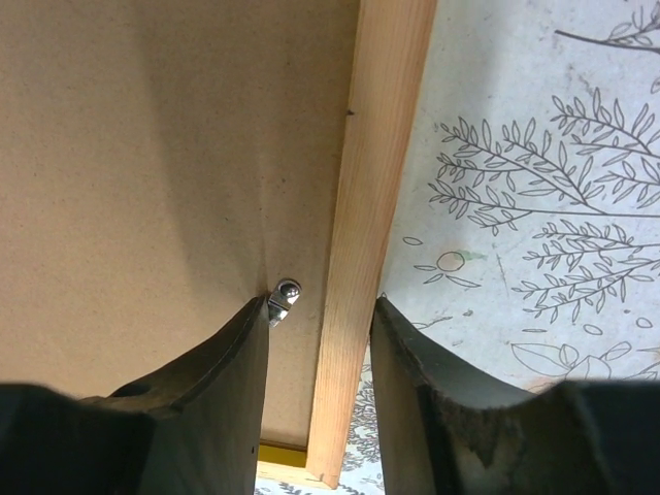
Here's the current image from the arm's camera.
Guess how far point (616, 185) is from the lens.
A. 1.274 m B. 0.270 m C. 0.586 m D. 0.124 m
D. 0.124 m
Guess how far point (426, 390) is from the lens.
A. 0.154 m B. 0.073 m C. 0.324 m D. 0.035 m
B. 0.073 m
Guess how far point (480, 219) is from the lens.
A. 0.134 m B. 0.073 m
A. 0.134 m
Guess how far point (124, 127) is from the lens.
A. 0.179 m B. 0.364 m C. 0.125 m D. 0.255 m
C. 0.125 m
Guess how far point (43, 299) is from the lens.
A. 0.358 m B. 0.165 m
B. 0.165 m
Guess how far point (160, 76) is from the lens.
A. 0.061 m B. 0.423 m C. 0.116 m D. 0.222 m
C. 0.116 m
